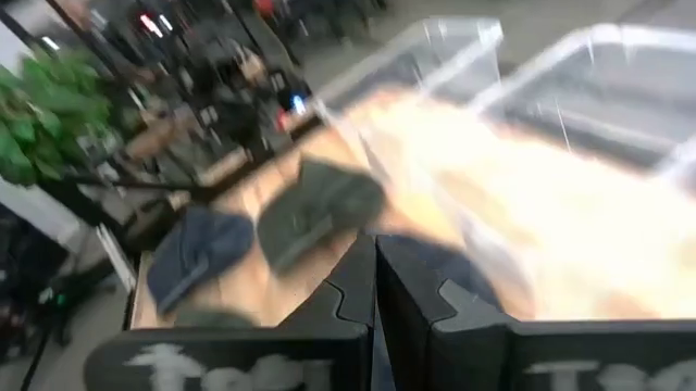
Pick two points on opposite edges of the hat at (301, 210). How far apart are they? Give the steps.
Real size ~ 21.3 cm
Edges: (257, 235), (367, 174)
Size in pixels = sqrt((367 - 257)**2 + (235 - 174)**2) = 126 px
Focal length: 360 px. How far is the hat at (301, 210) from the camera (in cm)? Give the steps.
Depth = focal length * real size / size in pixels = 360 * 21.3 / 126 = 60.9 cm
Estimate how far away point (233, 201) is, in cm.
79.7
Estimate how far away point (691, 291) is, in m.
0.297
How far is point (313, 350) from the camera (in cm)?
3.5
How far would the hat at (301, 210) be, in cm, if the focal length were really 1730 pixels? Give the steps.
Depth = focal length * real size / size in pixels = 1730 * 21.3 / 126 = 292.5 cm
